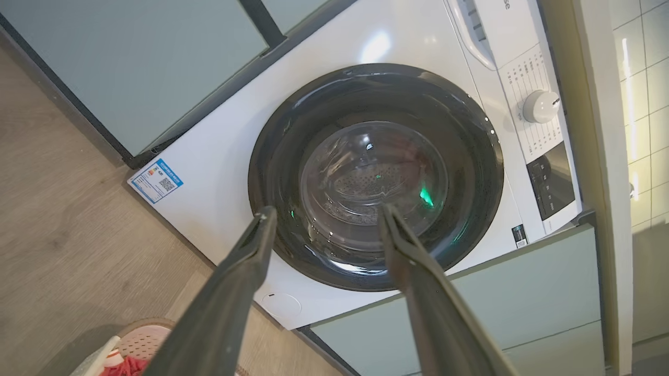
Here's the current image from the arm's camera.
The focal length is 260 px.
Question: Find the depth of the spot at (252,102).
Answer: Somewhere near 44.9 centimeters.

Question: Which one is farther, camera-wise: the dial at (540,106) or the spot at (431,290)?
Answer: the dial at (540,106)

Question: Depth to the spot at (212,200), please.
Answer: Depth: 55.6 centimeters.

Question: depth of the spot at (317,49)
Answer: 40.2 centimeters or so.

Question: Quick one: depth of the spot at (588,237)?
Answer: About 57.1 centimeters from the camera.

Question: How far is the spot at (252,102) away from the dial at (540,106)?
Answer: Just about 49.3 centimeters.

